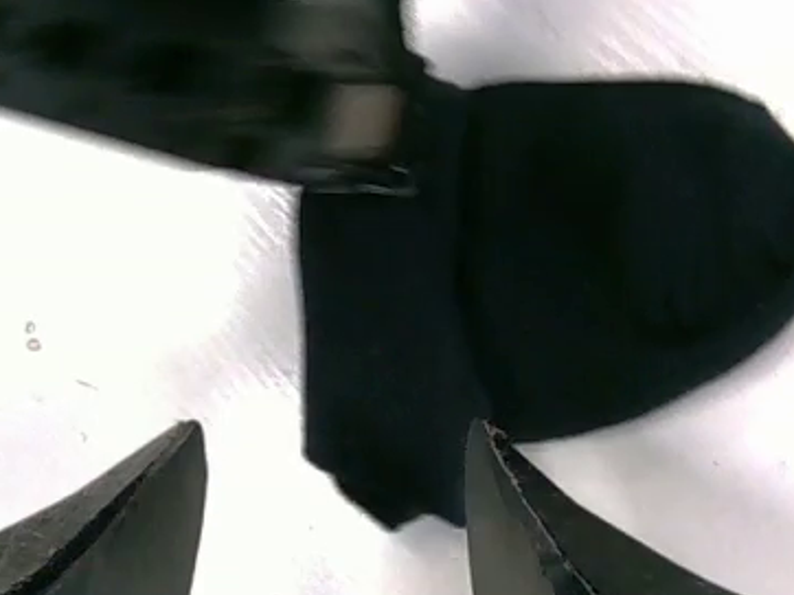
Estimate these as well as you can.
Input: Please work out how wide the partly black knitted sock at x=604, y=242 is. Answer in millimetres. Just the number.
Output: 123
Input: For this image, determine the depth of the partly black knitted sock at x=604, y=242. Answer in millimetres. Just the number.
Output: 198
